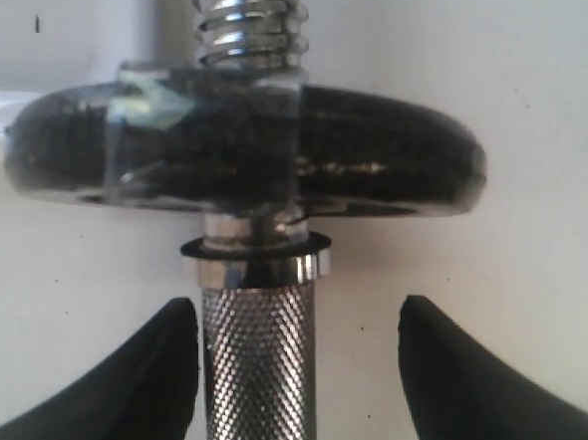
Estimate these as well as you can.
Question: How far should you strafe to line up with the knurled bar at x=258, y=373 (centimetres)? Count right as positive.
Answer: -0.8

